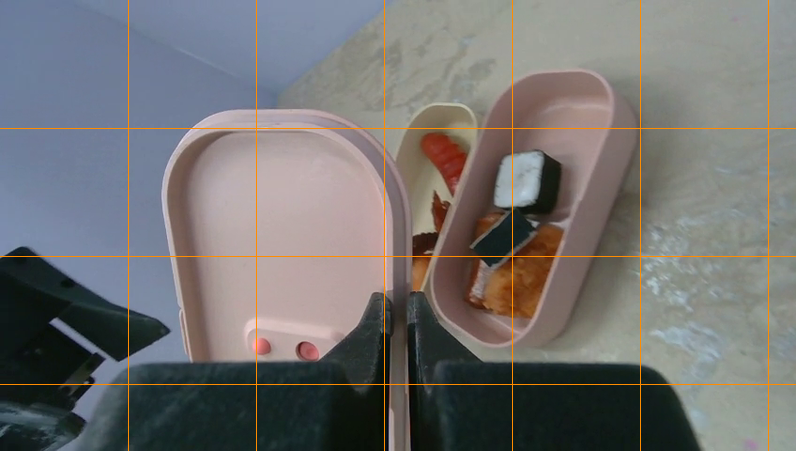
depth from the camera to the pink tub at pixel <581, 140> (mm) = 291
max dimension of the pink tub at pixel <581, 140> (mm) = 190
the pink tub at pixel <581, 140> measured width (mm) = 107
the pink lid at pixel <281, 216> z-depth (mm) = 156
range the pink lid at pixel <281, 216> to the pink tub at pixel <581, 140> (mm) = 227
